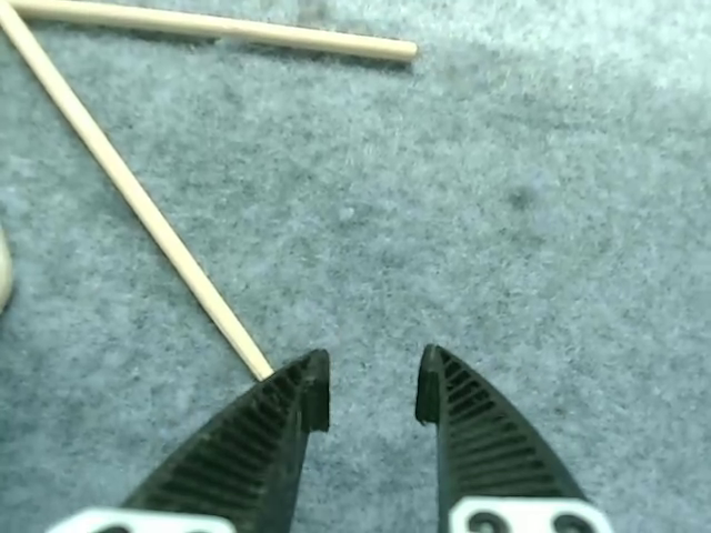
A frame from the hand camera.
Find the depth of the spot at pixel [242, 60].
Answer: Roughly 163 millimeters.
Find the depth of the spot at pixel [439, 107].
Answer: Roughly 169 millimeters.
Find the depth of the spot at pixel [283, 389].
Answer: Roughly 112 millimeters.
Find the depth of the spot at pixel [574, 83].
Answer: Roughly 177 millimeters.
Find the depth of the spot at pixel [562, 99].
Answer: Roughly 176 millimeters.
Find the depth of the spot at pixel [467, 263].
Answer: Roughly 161 millimeters.
